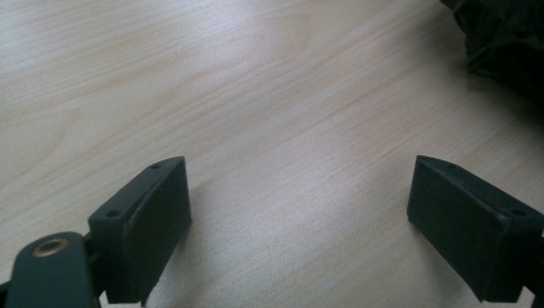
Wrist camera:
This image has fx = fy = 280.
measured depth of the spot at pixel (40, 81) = 5.5 inches.
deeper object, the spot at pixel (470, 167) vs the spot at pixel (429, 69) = The spot at pixel (429, 69).
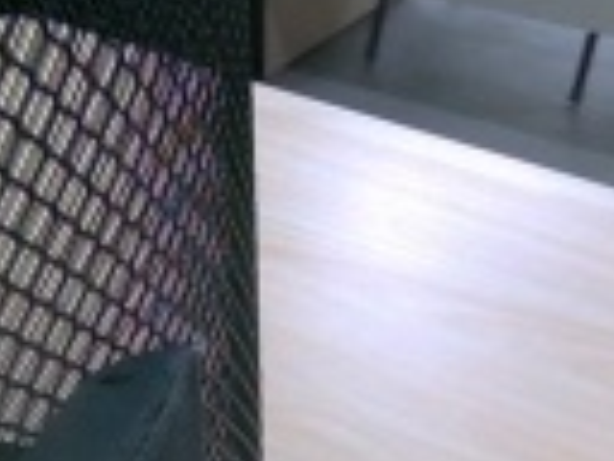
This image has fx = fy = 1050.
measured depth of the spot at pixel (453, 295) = 14.7 inches.
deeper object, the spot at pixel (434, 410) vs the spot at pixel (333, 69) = The spot at pixel (333, 69).
